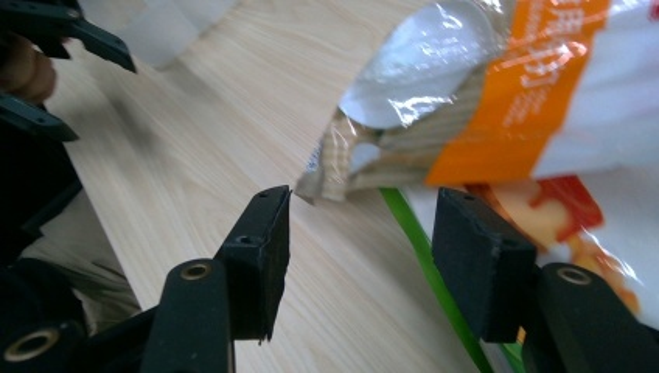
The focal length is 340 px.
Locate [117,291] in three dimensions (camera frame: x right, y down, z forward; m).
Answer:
(-0.233, 0.115, 0.368)

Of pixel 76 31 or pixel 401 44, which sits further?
pixel 76 31

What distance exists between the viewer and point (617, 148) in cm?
11.1

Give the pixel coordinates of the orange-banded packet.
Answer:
[530,86]

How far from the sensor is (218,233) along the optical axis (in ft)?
0.722

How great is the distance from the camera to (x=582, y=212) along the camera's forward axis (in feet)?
0.349

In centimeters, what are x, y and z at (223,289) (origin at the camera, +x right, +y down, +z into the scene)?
(-1.9, 1.9, 6.2)

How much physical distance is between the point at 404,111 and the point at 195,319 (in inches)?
5.48

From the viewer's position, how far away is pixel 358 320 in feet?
0.547

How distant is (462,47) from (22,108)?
0.852 ft

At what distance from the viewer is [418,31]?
18.0cm

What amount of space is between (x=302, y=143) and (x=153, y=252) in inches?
4.99

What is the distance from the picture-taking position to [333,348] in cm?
16.4

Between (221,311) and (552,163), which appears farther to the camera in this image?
(552,163)

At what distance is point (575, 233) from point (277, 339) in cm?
14.1

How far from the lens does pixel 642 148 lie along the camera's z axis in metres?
0.109

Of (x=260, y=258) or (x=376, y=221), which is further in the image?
(x=376, y=221)

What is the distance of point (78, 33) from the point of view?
23.8 centimetres
